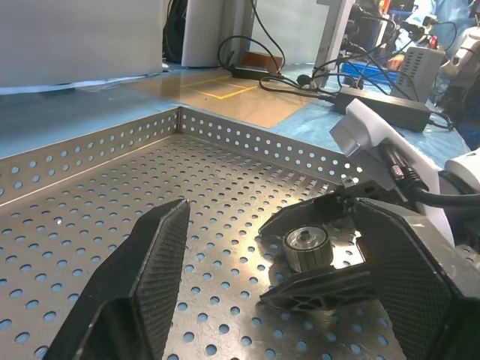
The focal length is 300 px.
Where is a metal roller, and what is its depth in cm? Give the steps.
Position in the image: (307, 247)
Opposite edges: (285, 253), (330, 243)
Span in the image = √((330 − 285)² + (253 − 243)²) = 46 px
Actual span ≈ 3.4 cm
Depth = focal length × actual span ÷ span in the image = 300 × 3.4 ÷ 46 = 22.2 cm
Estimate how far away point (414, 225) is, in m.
0.075
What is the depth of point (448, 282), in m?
0.060
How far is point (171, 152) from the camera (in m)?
0.378
